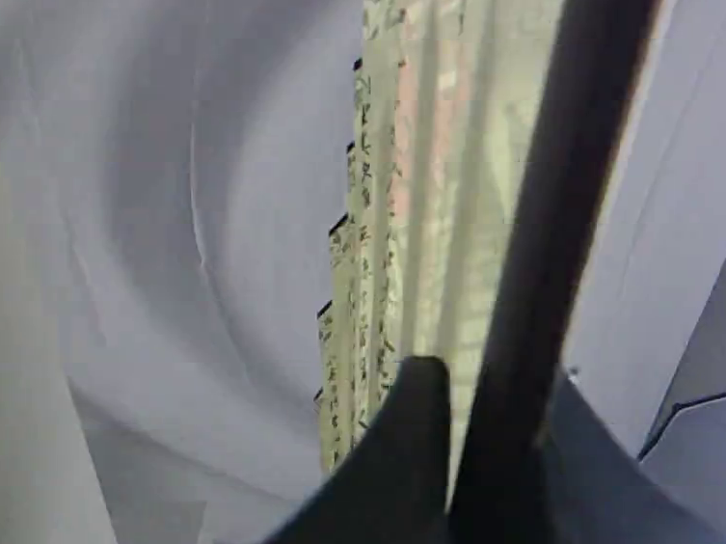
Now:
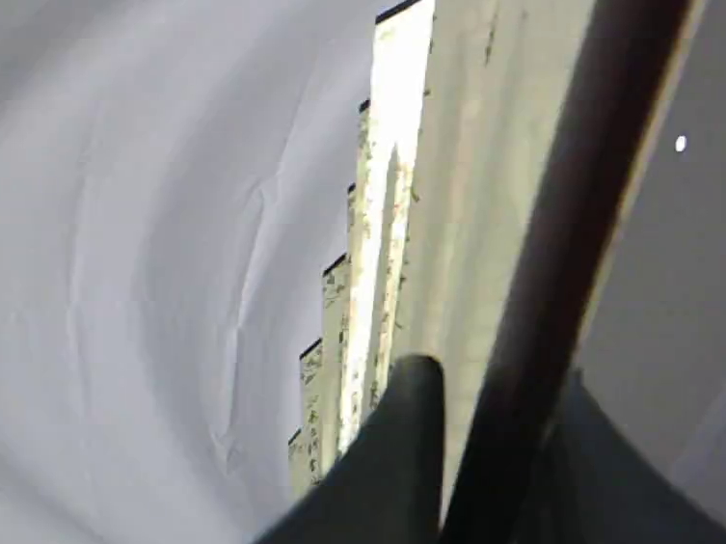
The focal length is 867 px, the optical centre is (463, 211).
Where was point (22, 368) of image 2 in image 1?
[309, 307]
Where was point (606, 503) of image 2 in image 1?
on the gripper
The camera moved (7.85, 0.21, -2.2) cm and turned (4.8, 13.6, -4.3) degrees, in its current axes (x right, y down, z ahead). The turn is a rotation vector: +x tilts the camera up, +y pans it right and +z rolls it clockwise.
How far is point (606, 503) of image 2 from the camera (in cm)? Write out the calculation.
Match in image 1: it moves with the camera, so can't triangulate
Estimated depth ≈ 7.9 cm
